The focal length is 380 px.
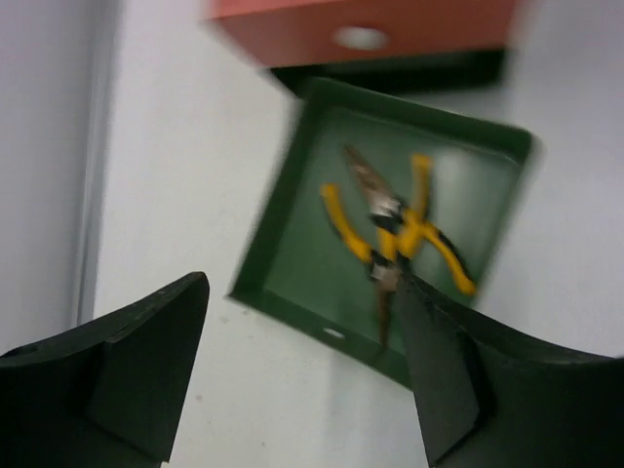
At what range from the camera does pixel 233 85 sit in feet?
1.310

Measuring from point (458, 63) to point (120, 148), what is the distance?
1.232 feet

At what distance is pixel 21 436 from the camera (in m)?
0.060

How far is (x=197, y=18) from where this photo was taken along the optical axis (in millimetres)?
420

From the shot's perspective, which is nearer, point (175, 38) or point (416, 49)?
point (416, 49)

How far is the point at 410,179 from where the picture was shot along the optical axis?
13.07 inches

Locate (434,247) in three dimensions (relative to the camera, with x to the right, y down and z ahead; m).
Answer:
(0.101, 0.007, 0.322)

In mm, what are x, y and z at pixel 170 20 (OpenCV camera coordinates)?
(-166, -250, 432)

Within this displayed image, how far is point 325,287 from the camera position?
1.160 feet

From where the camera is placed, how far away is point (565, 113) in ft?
0.976

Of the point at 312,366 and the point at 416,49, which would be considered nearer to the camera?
the point at 416,49

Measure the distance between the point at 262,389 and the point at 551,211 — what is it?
0.981 ft

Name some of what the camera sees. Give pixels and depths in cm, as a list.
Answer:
- green tray (284, 210): 36.1 cm
- pliers (395, 234): 32.7 cm

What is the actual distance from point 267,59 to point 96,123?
28.3 centimetres

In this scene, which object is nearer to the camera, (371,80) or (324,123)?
(371,80)

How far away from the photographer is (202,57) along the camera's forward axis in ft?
1.360

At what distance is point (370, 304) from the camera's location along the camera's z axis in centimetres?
33.9

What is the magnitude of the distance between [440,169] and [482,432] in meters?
0.281
